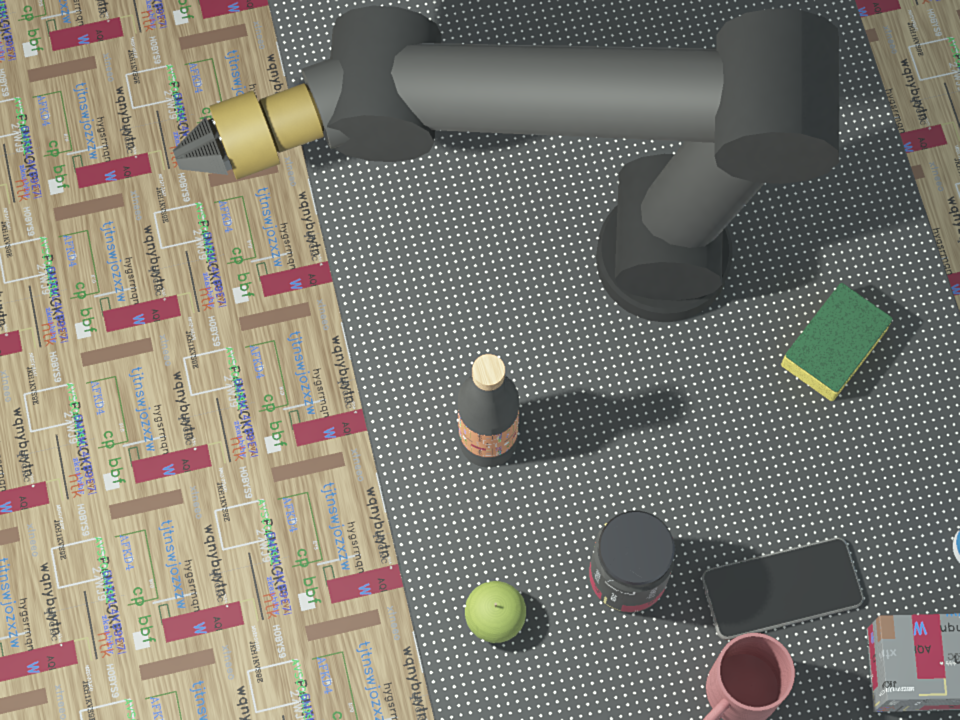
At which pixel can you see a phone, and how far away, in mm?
(782, 588), 2051 mm

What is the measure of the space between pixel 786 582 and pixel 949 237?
1.003 meters

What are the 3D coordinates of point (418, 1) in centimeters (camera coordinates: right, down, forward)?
(-6.9, -40.1, 227.3)

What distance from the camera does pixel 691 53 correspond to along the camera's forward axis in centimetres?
180.9

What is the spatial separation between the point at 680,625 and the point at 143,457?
3.320 feet

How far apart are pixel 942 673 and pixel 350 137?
0.774 m

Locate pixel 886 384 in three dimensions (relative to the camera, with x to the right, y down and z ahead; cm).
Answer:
(42.5, 2.6, 212.8)

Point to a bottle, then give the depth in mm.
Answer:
(488, 414), 1951 mm

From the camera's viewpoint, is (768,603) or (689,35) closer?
(768,603)

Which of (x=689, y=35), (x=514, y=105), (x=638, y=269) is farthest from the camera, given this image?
(x=689, y=35)

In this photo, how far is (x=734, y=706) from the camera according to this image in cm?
193.6

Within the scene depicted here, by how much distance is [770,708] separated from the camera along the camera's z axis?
1926 millimetres

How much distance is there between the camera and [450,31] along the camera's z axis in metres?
2.261

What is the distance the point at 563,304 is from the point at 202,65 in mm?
1038

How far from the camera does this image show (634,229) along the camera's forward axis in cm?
204.6

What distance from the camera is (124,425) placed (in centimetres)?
281.3

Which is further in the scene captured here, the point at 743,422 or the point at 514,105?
the point at 743,422

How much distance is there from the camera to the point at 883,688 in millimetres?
1967

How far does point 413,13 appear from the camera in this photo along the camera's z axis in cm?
198.4
